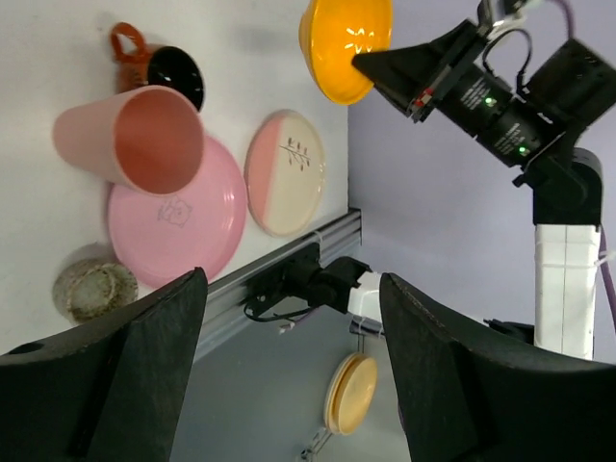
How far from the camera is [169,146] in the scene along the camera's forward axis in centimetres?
34.4

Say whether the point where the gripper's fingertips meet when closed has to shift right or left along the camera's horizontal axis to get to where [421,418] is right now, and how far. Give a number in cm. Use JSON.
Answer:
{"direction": "right", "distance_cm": 3.6}

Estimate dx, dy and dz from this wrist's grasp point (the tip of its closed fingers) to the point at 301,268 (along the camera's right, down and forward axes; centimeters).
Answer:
(-0.2, 4.1, 49.3)

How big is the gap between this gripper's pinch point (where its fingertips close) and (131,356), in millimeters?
72

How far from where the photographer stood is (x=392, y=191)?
2.736ft

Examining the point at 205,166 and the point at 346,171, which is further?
the point at 346,171

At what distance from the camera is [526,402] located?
0.170 feet

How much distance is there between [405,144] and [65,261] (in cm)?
64.2

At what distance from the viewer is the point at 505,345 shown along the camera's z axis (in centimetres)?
7.8

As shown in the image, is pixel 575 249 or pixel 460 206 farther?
pixel 460 206

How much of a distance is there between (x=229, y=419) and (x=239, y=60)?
560mm

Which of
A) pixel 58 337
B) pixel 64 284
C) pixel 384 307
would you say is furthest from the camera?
pixel 64 284

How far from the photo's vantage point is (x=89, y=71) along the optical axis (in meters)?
0.36

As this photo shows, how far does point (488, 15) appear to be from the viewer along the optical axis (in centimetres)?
35.0

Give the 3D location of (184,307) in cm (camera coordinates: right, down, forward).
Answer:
(-4.1, 2.5, 12.5)

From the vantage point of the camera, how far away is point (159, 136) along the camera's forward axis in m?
0.35

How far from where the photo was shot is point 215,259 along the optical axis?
521mm

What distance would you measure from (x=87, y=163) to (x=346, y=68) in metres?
0.27

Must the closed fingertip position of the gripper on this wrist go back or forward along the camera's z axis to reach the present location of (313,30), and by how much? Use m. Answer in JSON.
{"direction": "forward", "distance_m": 0.195}

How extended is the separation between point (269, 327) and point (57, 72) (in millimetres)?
489

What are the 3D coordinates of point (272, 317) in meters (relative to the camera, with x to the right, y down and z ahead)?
(-0.056, 0.140, 0.630)

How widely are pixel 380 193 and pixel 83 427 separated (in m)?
0.82

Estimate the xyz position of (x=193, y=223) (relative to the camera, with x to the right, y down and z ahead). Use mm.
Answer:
(-148, -13, 494)

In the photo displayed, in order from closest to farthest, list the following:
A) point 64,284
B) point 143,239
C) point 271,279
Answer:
1. point 64,284
2. point 143,239
3. point 271,279

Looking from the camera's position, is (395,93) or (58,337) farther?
(395,93)

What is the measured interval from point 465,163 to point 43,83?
2.203 feet

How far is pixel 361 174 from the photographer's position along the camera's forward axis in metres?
0.86
